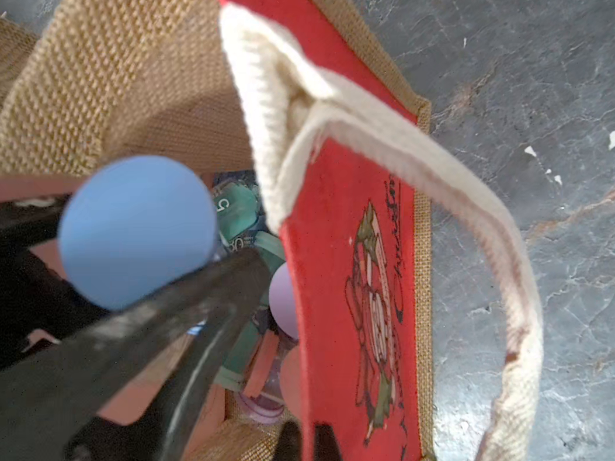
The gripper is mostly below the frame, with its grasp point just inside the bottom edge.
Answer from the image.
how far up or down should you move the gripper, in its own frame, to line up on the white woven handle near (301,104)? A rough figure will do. 7cm up
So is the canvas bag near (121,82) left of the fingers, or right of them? left
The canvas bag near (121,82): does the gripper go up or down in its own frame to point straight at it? up
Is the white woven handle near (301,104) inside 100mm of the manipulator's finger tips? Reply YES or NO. YES
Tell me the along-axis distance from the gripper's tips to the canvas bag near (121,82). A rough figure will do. around 5cm
